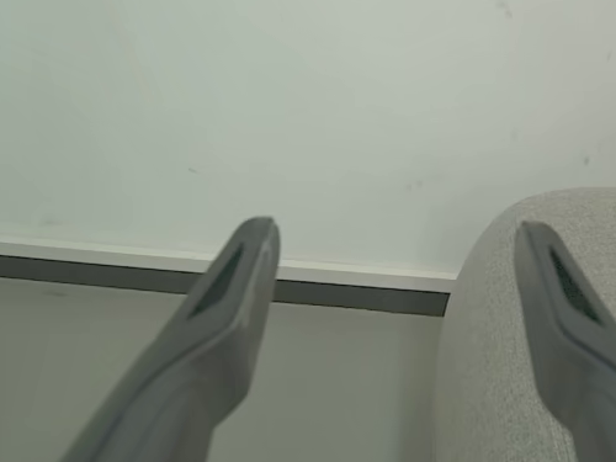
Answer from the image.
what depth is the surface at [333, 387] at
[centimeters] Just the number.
74.0
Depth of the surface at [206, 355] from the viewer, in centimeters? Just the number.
8.4
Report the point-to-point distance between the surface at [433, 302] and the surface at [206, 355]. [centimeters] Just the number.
76.0
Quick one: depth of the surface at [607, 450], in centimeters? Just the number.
6.7
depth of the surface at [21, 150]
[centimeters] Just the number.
81.3
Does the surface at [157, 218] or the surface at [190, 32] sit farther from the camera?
surface at [157, 218]
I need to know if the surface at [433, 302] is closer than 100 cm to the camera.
yes
